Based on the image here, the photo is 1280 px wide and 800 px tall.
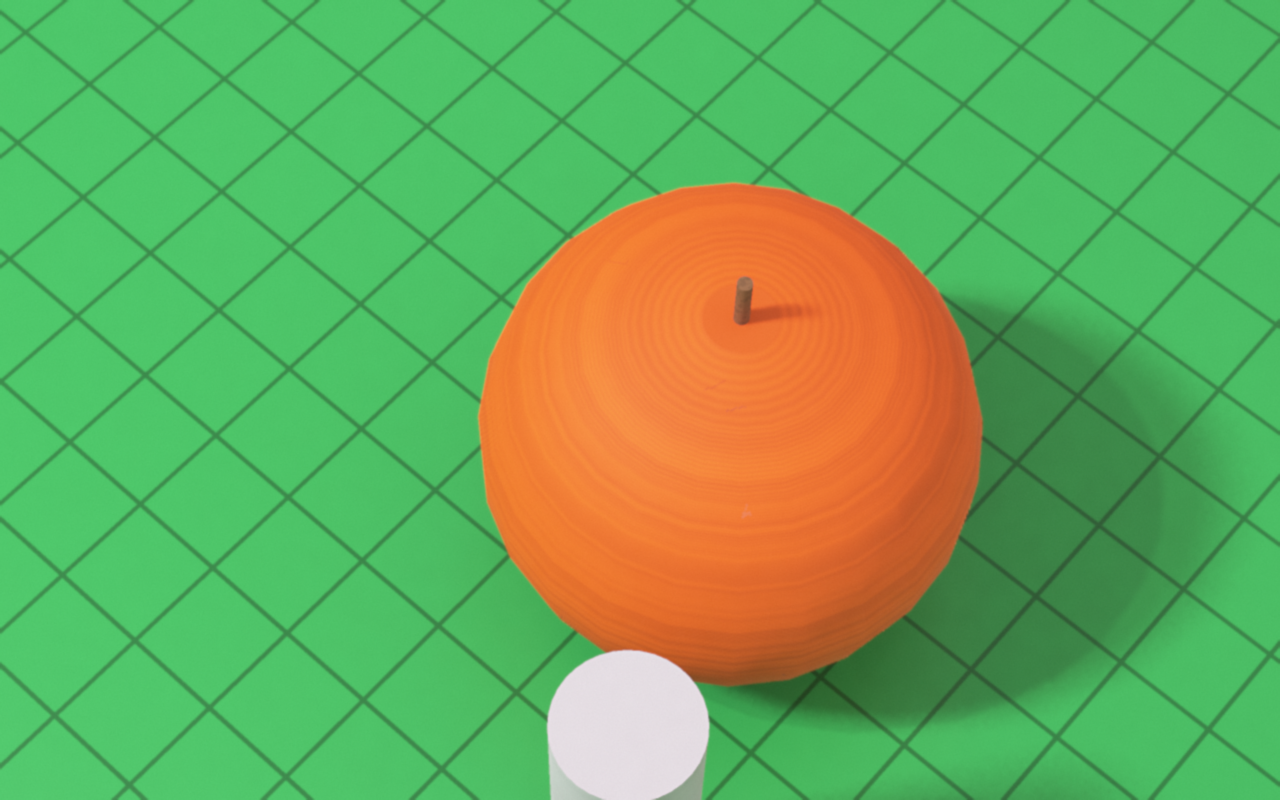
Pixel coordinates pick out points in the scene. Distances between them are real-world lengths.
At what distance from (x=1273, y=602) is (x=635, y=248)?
13.6 cm

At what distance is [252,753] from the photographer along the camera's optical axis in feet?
1.362

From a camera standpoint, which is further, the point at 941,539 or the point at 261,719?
the point at 261,719

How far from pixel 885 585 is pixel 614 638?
1.70 inches

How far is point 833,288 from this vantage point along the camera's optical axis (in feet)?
1.229

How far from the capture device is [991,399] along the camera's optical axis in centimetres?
44.9

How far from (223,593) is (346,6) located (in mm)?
127

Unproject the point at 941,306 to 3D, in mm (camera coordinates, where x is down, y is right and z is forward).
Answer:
(-15, 48, 393)

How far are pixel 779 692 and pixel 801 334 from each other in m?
0.080

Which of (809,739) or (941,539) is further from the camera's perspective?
(809,739)

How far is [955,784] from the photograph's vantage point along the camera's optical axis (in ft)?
1.360

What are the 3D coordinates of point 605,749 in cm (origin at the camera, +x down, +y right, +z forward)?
(4.7, -0.5, 33.3)

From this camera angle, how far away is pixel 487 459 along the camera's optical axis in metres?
0.391

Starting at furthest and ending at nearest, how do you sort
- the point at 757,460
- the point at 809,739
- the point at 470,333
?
the point at 470,333 > the point at 809,739 > the point at 757,460

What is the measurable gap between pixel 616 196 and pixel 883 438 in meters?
0.116

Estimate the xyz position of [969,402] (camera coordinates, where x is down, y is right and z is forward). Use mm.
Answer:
(0, 52, 387)

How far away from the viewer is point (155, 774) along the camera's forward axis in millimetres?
413

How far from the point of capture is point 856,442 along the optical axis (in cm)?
36.7

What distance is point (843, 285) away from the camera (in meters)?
0.375

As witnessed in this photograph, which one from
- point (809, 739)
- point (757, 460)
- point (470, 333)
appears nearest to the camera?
point (757, 460)

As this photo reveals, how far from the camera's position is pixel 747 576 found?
1.207 feet

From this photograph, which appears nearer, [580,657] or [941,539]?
[941,539]
